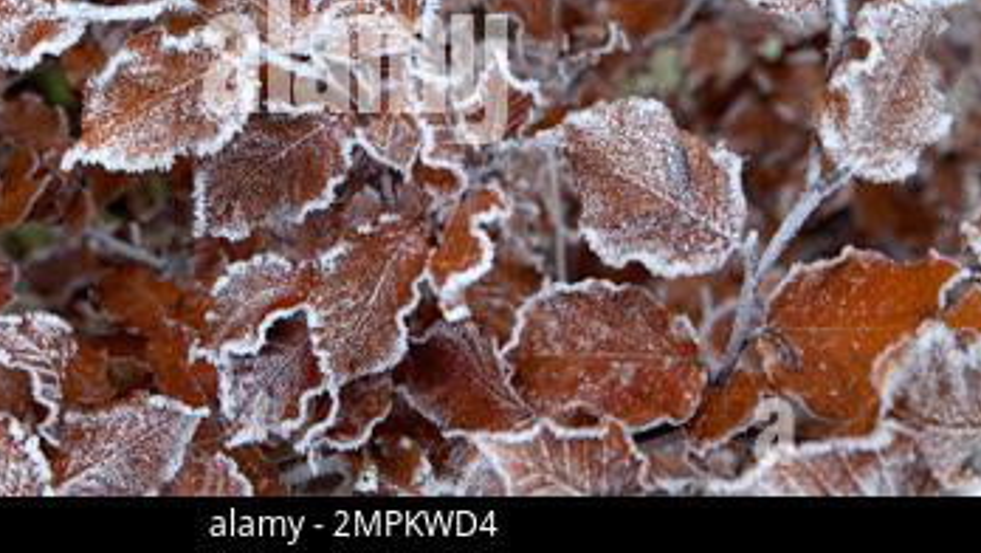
### Compute the depth of the twig at <773, 255> in camera coordinates. Round it.
Approximately 26 inches.

### At what distance from the camera does the curled dry leaf at <892, 86> appear? Round it.
Approximately 25 inches.

